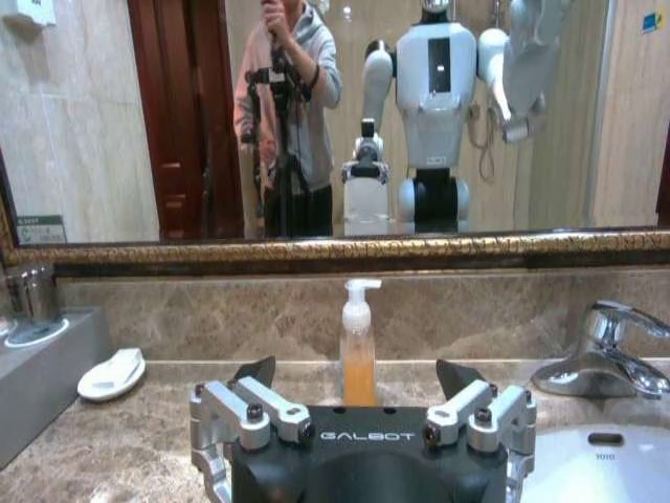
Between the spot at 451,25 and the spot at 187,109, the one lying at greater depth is the spot at 187,109.
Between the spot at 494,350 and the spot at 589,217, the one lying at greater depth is the spot at 589,217.
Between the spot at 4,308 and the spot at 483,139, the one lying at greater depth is the spot at 483,139.
